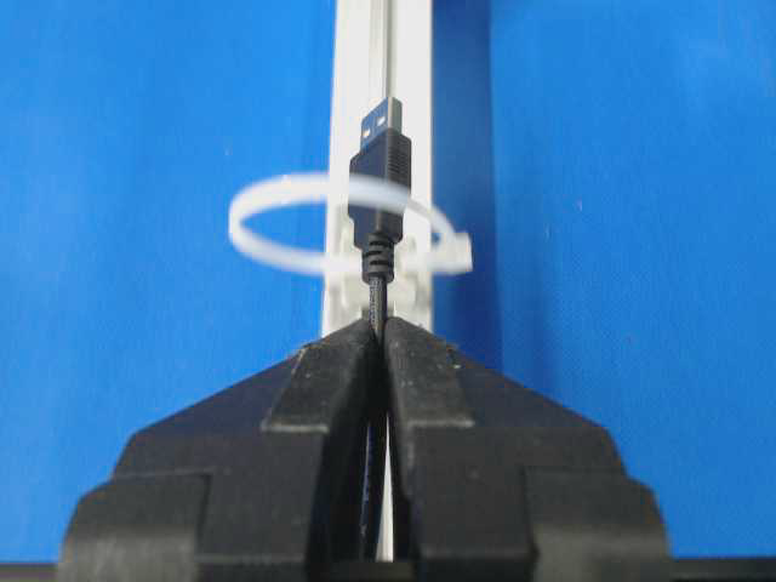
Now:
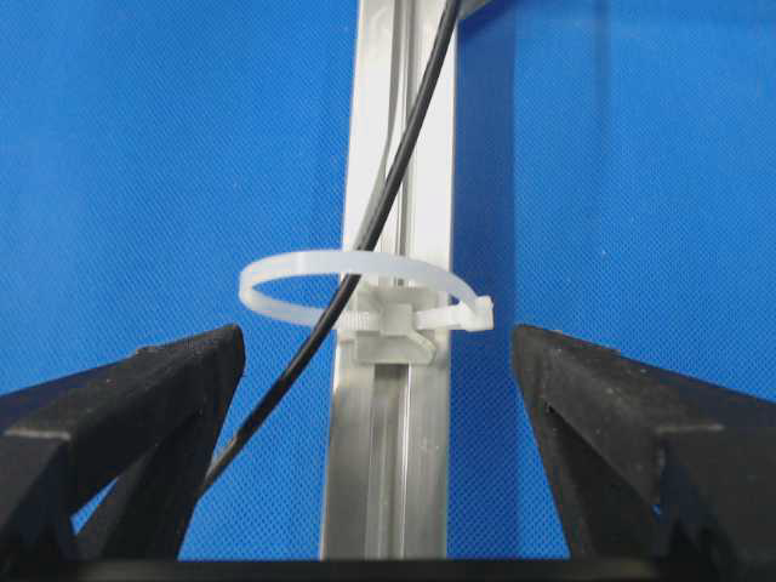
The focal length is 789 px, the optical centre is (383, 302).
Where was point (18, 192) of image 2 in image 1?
[20, 165]
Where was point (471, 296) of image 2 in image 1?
[450, 232]
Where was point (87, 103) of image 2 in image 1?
[84, 81]
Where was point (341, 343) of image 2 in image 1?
[329, 292]
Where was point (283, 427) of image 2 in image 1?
hidden
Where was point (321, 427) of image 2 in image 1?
hidden
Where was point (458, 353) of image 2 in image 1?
[444, 303]
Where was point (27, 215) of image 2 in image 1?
[29, 186]
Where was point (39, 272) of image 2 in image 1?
[41, 238]
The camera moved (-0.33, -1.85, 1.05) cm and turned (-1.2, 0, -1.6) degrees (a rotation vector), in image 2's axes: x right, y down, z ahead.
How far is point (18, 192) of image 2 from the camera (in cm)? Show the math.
Same point in image 1: (20, 165)
Lens distortion: small
Corrected for the turn = (20, 165) rotated by (1.2, 0, 1.6) degrees = (23, 138)
Parallax in y = 138 − 192 = -54 px
Pixels from centre = 138 − 302 = -164 px
Depth = (focal length × move down − pixels from centre × move ahead) / parallax = (789 × (-1.85) − (-164) × 1.05) / (-54) = (-1459.65 − (-172.2)) / (-54) = -1287.45 / (-54) = 23.8 cm
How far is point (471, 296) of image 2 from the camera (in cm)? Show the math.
Same point in image 1: (450, 232)
Lens distortion: small
Corrected for the turn = (450, 232) rotated by (1.2, 0, 1.6) degrees = (452, 217)
Parallax in y = 217 − 296 = -79 px
Pixels from centre = 217 − 302 = -85 px
Depth = (focal length × move down − pixels from centre × move ahead) / parallax = (789 × (-1.85) − (-85) × 1.05) / (-79) = (-1459.65 − (-89.25)) / (-79) = -1370.4 / (-79) = 17.3 cm
